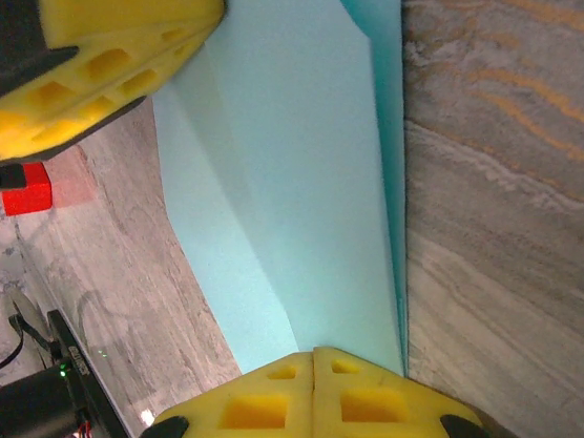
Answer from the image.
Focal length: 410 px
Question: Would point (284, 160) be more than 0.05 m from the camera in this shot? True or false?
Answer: True

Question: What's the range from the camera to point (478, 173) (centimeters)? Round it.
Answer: Looks like 6 cm.

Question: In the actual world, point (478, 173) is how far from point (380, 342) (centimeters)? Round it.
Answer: That's roughly 4 cm.

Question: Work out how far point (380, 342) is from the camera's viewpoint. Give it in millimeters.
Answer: Roughly 79 mm from the viewpoint.

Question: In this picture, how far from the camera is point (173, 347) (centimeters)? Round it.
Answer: It's roughly 18 cm from the lens.

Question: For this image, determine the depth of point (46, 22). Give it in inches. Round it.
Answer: Close to 3 in.

